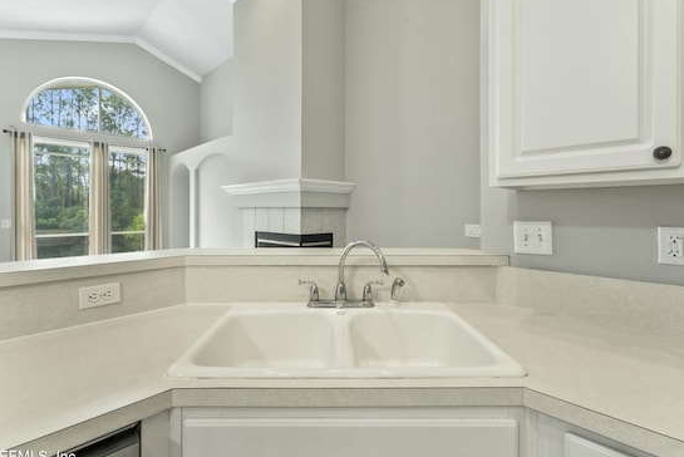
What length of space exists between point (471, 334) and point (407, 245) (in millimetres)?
1793

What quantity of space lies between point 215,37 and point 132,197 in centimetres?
280

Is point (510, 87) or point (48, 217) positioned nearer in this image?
point (510, 87)

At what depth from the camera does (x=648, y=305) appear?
1049 mm

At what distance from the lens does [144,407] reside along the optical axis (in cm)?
68

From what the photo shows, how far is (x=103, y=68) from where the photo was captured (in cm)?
499

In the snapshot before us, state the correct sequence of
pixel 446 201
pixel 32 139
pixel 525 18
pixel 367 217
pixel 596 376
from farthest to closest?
pixel 32 139 → pixel 367 217 → pixel 446 201 → pixel 525 18 → pixel 596 376

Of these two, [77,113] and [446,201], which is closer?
[446,201]

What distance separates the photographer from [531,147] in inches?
40.2

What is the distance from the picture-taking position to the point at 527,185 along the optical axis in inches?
42.2

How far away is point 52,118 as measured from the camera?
15.4ft

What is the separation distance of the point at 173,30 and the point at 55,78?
1.73 meters

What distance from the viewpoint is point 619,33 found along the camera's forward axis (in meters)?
0.86

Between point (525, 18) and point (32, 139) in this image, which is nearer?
point (525, 18)

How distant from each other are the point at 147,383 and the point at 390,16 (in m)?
3.07

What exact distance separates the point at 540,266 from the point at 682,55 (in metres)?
0.73

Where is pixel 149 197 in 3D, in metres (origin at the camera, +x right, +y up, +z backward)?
(-3.06, 0.50, -5.50)

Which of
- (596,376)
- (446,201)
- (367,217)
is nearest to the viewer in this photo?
(596,376)

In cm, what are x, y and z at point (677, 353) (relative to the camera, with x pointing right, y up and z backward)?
(85, -31, -91)

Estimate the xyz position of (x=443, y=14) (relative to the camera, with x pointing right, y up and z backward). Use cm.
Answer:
(74, 157, -249)

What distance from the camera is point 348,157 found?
3.29 metres

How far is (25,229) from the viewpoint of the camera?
440 cm

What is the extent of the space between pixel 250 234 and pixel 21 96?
377 centimetres
